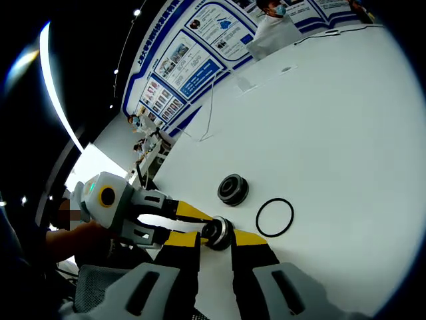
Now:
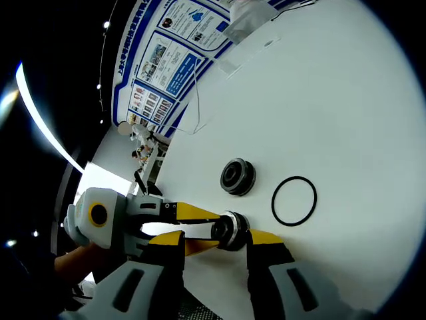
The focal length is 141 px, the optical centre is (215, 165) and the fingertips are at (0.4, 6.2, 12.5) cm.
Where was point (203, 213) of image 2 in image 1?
[200, 213]
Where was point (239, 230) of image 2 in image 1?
[225, 234]
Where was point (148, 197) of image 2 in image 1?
[153, 191]
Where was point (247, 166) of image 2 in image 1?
[243, 182]
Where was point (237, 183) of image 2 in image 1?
[232, 195]
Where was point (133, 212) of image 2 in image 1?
[137, 202]
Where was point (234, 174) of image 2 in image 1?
[230, 187]
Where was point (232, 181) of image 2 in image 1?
[228, 192]
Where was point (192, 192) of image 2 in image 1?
[188, 194]
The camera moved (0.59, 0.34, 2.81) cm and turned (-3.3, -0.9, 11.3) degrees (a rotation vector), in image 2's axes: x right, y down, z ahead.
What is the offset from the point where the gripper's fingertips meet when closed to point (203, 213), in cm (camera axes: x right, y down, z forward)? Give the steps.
Match in image 1: (200, 213)
Lens distortion: small
Corrected for the turn = (200, 213) rotated by (3.3, 0.9, -11.3) degrees = (211, 206)
Parallax in x = 211 − 203 = 8 px, too small to triangulate
Depth ≈ 13.8 cm
Right of the camera ≈ -1.3 cm
Down from the camera ≈ 4.9 cm
From the fingertips = (right, down, depth) − fingertips = (-1.3, 4.9, 13.8) − (0.4, 6.2, 12.5) = (-1.7, -1.3, 1.3) cm
Is that point where the fingertips would close? maybe
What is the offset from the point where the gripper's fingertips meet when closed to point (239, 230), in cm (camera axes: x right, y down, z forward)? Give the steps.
Match in image 1: (225, 234)
Lens distortion: too large to triangulate
Depth ≈ 11.7 cm
Right of the camera ≈ 2.1 cm
Down from the camera ≈ 5.9 cm
From the fingertips = (right, down, depth) − fingertips = (2.1, 5.9, 11.7) − (0.4, 6.2, 12.5) = (1.7, -0.3, -0.8) cm
Is that point where the fingertips would close? yes
